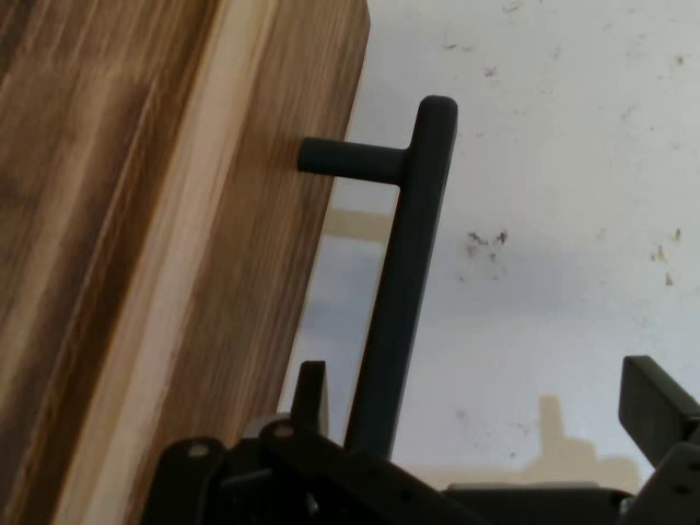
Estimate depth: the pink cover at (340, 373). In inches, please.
Not in view
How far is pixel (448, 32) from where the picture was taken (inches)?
13.2 inches
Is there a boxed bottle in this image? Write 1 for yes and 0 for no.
0
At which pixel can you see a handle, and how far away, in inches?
(399, 283), 8.7 inches
